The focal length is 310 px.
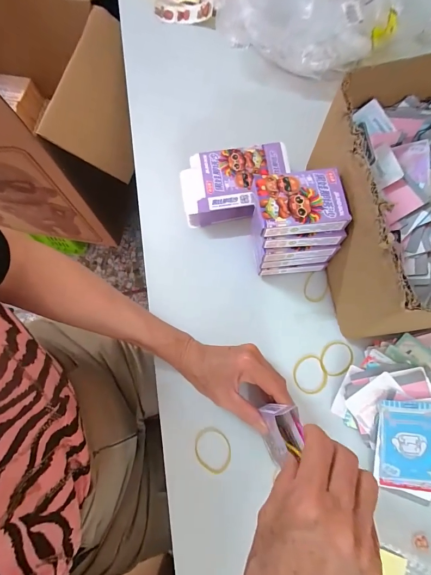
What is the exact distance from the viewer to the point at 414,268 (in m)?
0.351

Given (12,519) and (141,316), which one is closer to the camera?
(12,519)

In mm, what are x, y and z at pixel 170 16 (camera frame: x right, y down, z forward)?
(-82, -489, 554)

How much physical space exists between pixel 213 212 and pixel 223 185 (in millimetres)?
39

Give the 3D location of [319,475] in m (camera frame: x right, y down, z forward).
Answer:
(0.068, 0.123, 0.201)

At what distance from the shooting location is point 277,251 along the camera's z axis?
35.7cm

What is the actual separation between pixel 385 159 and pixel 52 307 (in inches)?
16.60

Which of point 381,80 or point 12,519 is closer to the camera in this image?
point 12,519

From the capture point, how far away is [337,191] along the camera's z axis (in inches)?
12.78

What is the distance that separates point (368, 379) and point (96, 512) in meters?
0.345

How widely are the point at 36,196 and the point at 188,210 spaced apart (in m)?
0.492

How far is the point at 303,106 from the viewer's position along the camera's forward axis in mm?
519

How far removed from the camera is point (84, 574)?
1.329 ft

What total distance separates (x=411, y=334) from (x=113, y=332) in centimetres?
35.4

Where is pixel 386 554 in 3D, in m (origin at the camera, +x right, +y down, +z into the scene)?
(0.184, 0.287, 0.330)

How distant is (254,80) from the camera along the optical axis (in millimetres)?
517

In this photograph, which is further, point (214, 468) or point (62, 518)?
point (214, 468)

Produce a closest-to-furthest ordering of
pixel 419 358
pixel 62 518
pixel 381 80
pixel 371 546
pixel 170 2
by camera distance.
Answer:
pixel 371 546 → pixel 62 518 → pixel 381 80 → pixel 419 358 → pixel 170 2

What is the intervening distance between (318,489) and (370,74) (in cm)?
38.8

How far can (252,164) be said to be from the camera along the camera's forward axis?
0.421 meters

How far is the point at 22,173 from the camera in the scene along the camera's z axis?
62.7 cm

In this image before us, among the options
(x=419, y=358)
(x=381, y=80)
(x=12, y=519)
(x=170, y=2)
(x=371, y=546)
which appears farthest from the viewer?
(x=170, y=2)

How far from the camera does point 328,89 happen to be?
1.609 feet
